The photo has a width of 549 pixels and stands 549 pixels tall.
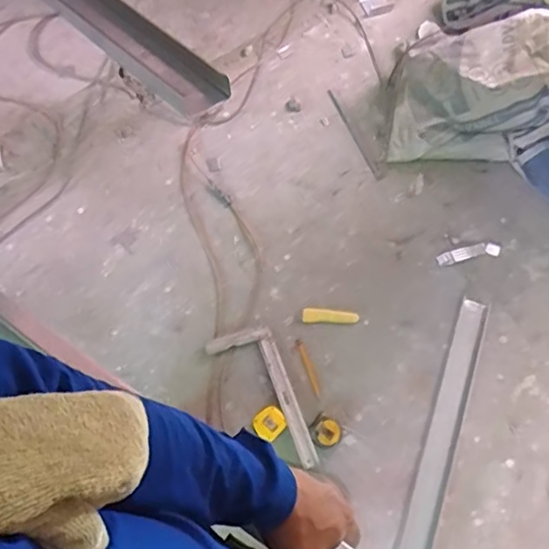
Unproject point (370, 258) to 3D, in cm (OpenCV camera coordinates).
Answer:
(23.8, -4.0, 145.9)

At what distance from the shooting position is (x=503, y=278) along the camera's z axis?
57.24 inches

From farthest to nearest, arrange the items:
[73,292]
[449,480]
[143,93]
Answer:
[143,93], [73,292], [449,480]

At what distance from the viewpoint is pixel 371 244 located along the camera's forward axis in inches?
58.27

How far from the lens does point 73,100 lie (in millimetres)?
1548

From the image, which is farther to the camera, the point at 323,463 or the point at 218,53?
the point at 218,53

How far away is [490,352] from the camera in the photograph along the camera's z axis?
1376mm

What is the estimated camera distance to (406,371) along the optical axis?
1.350 meters

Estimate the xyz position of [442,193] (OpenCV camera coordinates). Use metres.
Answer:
(0.442, -0.212, 1.544)

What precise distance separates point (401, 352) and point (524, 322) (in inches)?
12.44

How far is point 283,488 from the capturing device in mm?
488

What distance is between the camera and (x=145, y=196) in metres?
1.478

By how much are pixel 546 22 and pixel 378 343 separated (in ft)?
2.870

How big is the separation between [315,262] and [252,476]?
3.303 ft

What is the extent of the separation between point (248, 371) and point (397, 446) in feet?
1.202

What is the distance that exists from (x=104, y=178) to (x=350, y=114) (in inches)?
26.97

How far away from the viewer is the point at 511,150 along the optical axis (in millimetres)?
1542

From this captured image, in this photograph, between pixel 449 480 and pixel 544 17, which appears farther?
pixel 544 17

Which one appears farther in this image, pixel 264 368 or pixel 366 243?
pixel 366 243

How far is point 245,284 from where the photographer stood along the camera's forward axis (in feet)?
4.643

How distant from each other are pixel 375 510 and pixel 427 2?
1468 millimetres

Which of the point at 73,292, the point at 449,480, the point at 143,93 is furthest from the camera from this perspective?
the point at 143,93

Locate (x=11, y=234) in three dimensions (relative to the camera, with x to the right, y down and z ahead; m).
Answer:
(-0.640, -0.097, 1.432)
